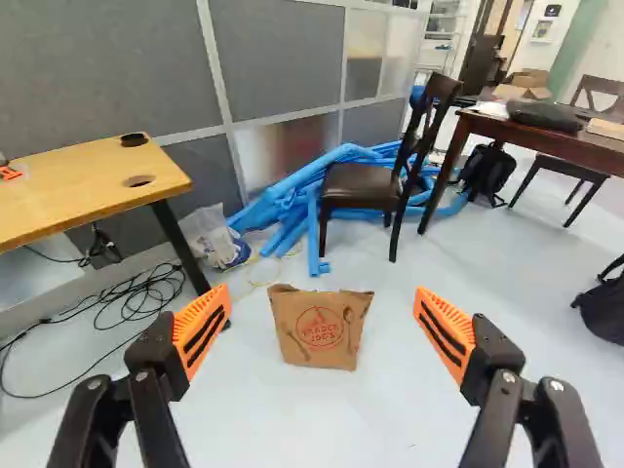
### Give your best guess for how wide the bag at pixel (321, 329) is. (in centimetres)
33.0 cm

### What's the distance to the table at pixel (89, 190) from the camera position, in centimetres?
58.6 cm

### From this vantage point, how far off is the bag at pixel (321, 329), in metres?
0.892 m

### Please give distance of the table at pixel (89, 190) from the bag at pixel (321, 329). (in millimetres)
817 mm

